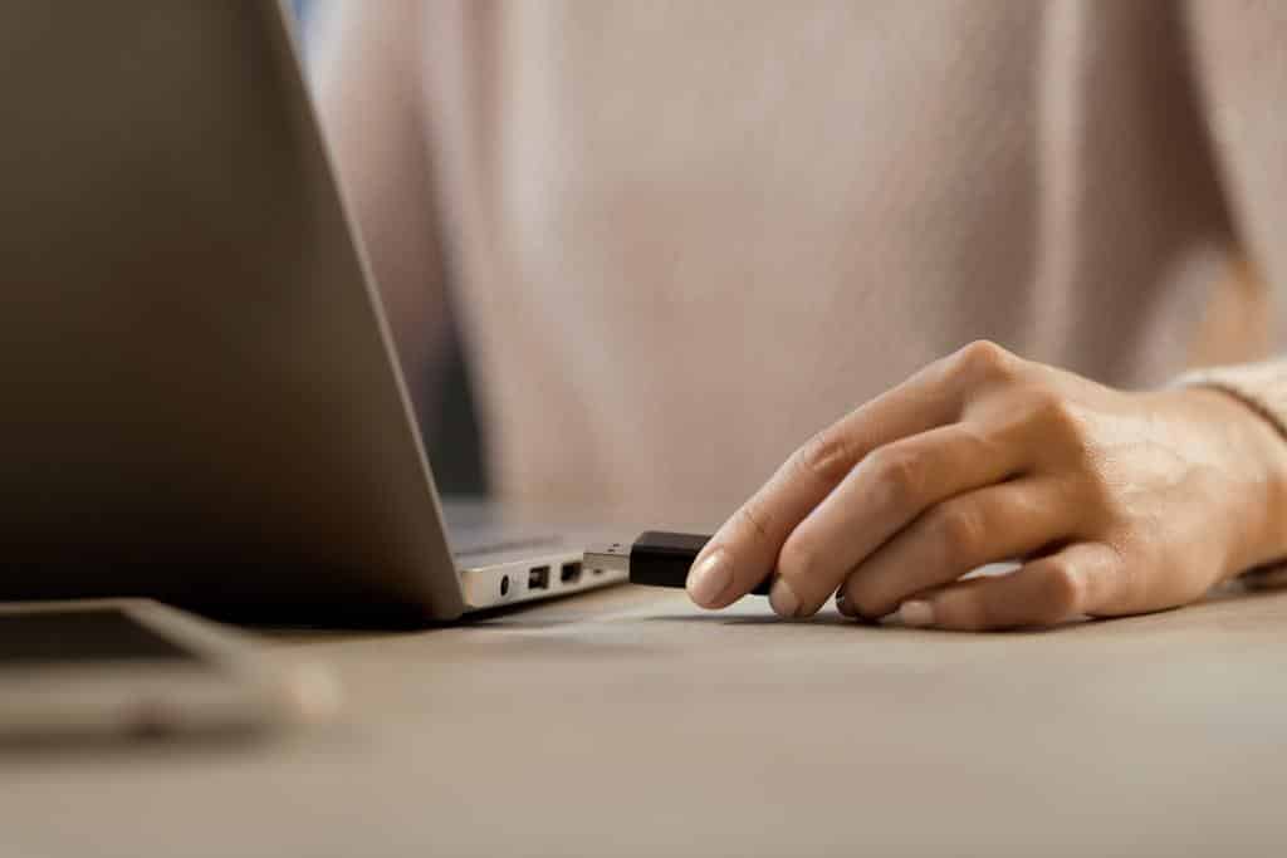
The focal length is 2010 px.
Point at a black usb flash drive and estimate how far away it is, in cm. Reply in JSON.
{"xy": [656, 558], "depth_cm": 49.0}
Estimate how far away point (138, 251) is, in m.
0.41
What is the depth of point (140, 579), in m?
0.46
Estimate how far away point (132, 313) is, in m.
0.42
